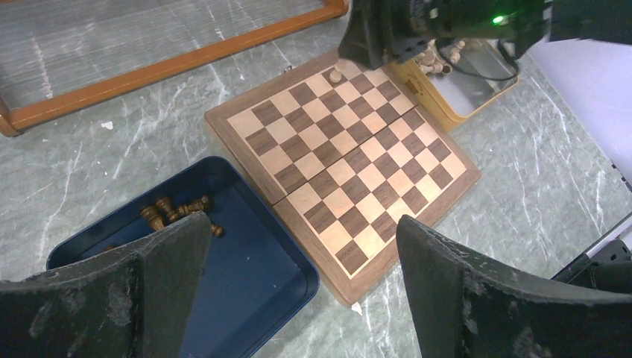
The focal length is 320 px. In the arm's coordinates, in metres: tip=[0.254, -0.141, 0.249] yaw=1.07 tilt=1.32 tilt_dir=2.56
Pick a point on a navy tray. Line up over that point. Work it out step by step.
Navy tray: pixel (259, 281)
Where the gripper would land: (251, 279)
Gap right in the picture ≈ 0.010 m
Gap up in the picture ≈ -0.001 m
Picture right, in the arm's axes = (cos(yaw), sin(yaw)) = (cos(1.07), sin(1.07)) = (0.480, 0.877)
Picture up, in the arm's axes = (-sin(yaw), cos(yaw)) = (-0.877, 0.480)
Move = gap right * picture right + gap up * picture up = 0.010 * (0.480, 0.877) + (-0.001) * (-0.877, 0.480) = (0.006, 0.008) m
Target = tip + move = (0.254, -0.141) + (0.006, 0.008) = (0.260, -0.133) m
Distance to move = sqrt(0.006^2 + 0.008^2) = 0.010 m
Lined up to begin with (within 0.02 m)? 0.010 < 0.02, so yes
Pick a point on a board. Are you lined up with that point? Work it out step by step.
Board: pixel (349, 159)
Where the gripper would land: (251, 279)
Gap right in the picture ≈ 0.113 m
Gap up in the picture ≈ 0.154 m
Picture right, in the arm's axes = (cos(yaw), sin(yaw)) = (cos(1.07), sin(1.07)) = (0.480, 0.877)
Picture up, in the arm's axes = (-sin(yaw), cos(yaw)) = (-0.877, 0.480)
Move = gap right * picture right + gap up * picture up = 0.113 * (0.480, 0.877) + 0.154 * (-0.877, 0.480) = (-0.081, 0.173) m
Target = tip + move = (0.254, -0.141) + (-0.081, 0.173) = (0.173, 0.032) m
Distance to move = sqrt((-0.081)^2 + 0.173^2) = 0.191 m
Lined up (within 0.02 m)? 0.191 >= 0.02, so no
